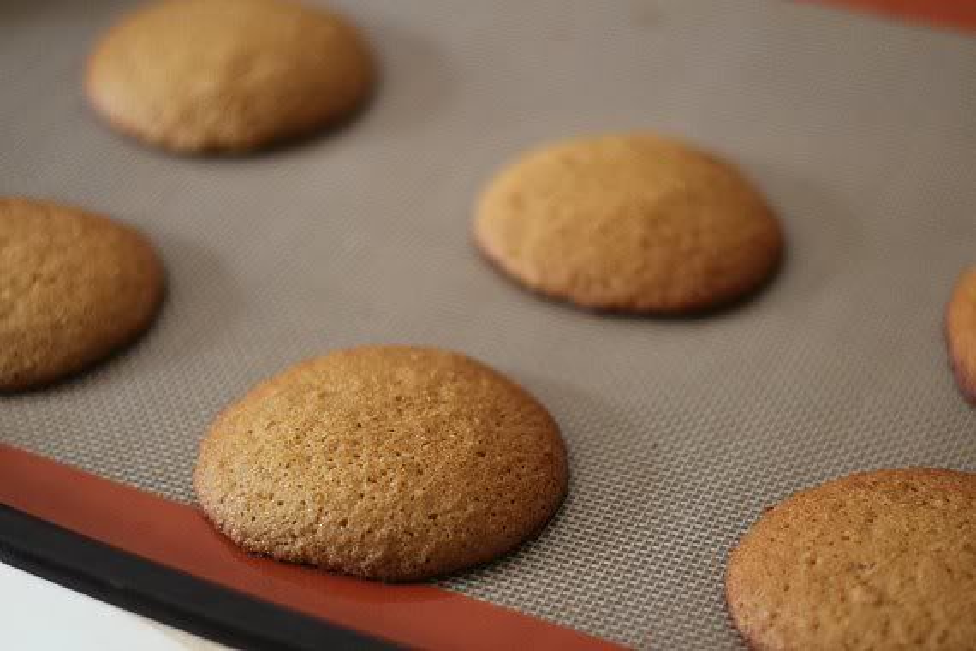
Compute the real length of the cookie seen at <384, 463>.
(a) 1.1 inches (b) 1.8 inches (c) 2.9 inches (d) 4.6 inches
c
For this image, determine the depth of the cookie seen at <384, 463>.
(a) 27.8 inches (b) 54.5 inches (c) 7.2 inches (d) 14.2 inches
d
